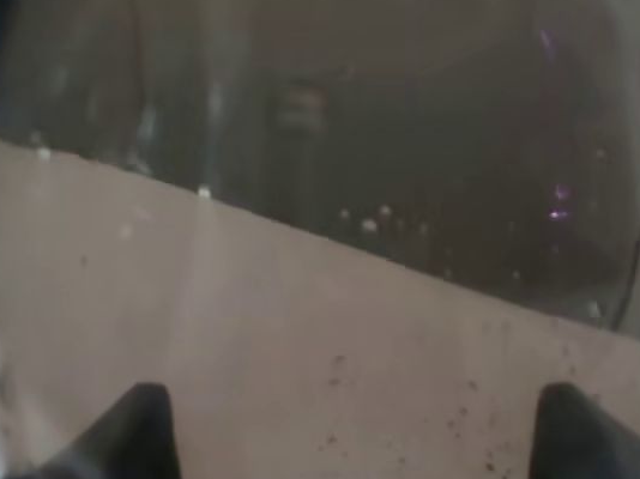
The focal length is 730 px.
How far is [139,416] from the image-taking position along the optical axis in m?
0.107

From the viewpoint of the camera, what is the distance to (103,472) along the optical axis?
0.299ft

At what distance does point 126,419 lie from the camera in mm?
107

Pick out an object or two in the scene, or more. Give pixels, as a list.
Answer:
- bottle (330, 175)

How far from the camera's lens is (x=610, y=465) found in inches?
3.57

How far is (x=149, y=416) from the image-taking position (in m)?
0.108

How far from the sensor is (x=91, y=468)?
9.2 cm

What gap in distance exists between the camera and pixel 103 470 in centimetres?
9.1
